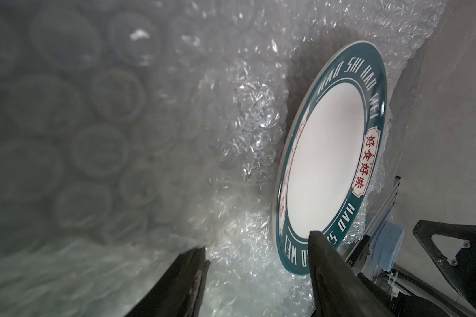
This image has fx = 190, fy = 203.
In image coordinates, the gripper lies on the following side of the plate @ <331, 145>: left.
If the plate @ <331, 145> were picked up and set down at the bubble wrap @ <149, 75>, it would have traveled across the image to the left.
the plate @ <331, 145> is the destination; in depth from the camera, the bubble wrap @ <149, 75> goes farther
Looking at the image, the bubble wrap @ <149, 75> is positioned relative to the plate @ <331, 145> in this vertical direction: up.
